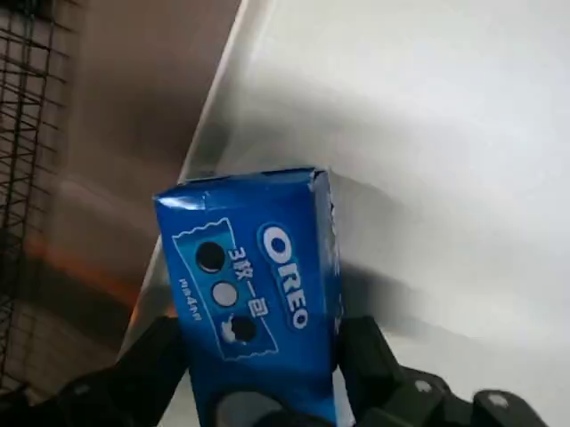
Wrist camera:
Query: Work out how far the tray seen at (427,134) is from the camera's viewpoint. [centimeters] Roughly is fine.
Result: 15
Query: quick check: the Oreo cookies seen at (253,285) or the spot at (331,79) closer to cam?
Result: Oreo cookies seen at (253,285)
Query: Taking 10 cm as the threshold, is the spot at (22,90) beyond it from the camera?
Result: yes
Query: closer one? the spot at (376,95) / the spot at (324,370)
Result: spot at (324,370)
Query: Distance of the spot at (301,163) from the lens in centimeters? Roughly is fine.
Result: 17
Query: Along the viewing direction, how far away is the spot at (419,223) in centimeters? Roughly is fine.
Result: 16
Query: Tell me if the spot at (544,98) is nearer to the camera than 7 cm.
Result: no
